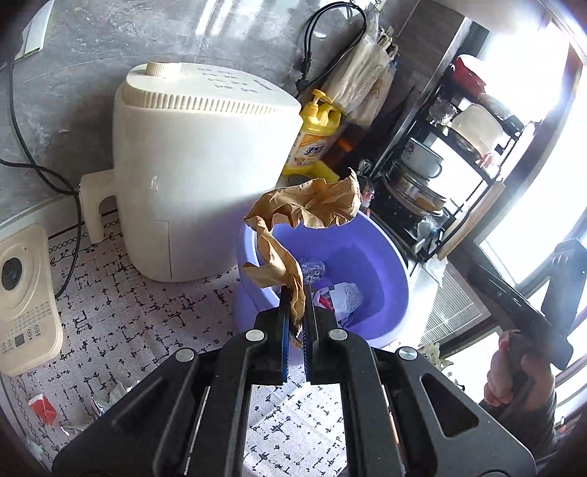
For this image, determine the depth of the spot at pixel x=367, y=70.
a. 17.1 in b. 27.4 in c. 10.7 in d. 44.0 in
a
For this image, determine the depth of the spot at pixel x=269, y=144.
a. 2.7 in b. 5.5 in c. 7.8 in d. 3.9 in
c
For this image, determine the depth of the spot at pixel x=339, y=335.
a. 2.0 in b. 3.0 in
b
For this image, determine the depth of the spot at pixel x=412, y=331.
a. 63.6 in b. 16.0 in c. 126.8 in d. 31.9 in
b
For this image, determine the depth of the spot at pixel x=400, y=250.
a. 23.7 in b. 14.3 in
a
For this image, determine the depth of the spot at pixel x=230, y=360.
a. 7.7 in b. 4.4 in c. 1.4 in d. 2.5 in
d
